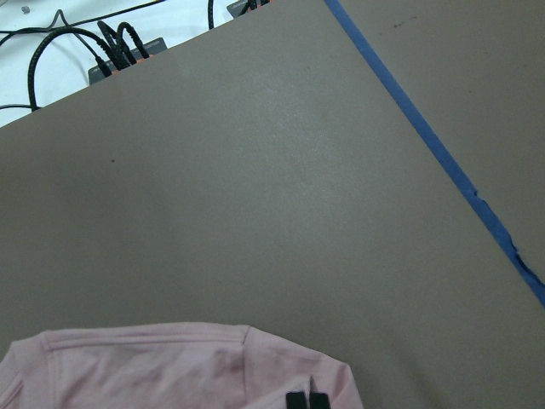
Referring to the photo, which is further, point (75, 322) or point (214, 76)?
point (214, 76)

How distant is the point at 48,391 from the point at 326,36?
1.060ft

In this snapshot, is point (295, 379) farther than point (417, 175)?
No

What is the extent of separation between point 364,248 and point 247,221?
8.0 cm

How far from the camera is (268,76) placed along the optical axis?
315mm

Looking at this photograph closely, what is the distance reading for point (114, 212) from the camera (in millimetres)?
286

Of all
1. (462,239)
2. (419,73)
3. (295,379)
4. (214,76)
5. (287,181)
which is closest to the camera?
(295,379)

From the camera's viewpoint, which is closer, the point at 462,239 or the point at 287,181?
the point at 462,239

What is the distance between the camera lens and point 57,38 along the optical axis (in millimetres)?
494

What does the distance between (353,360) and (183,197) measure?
0.157 metres

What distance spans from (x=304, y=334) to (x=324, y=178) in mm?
106

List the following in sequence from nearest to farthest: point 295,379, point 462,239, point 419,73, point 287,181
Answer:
1. point 295,379
2. point 462,239
3. point 287,181
4. point 419,73

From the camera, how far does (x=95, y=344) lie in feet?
0.822

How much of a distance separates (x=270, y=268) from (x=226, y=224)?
4.4cm

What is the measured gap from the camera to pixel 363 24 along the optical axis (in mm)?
323

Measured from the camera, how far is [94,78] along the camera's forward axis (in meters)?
0.429

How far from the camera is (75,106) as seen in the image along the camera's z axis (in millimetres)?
325

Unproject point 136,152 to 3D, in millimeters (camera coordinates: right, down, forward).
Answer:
(-105, -39, 303)

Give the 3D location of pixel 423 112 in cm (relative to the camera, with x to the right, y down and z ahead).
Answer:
(11.0, -6.6, 28.8)

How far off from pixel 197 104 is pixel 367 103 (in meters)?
0.132

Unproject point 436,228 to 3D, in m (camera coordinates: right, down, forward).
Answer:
(0.106, 0.017, 0.256)

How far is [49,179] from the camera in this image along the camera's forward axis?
0.990 ft

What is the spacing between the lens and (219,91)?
31.5cm
